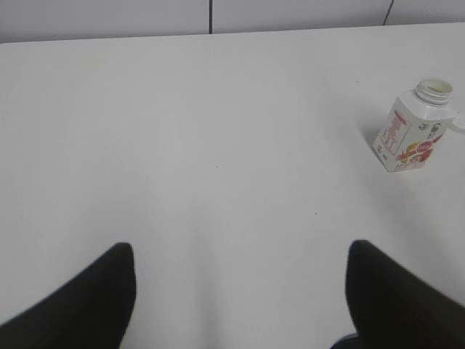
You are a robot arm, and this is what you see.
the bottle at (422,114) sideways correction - Right by 20 centimetres.
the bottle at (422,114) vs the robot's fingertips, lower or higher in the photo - Higher.
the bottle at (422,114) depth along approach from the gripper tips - 28 centimetres.
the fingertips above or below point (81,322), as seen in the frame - Above.
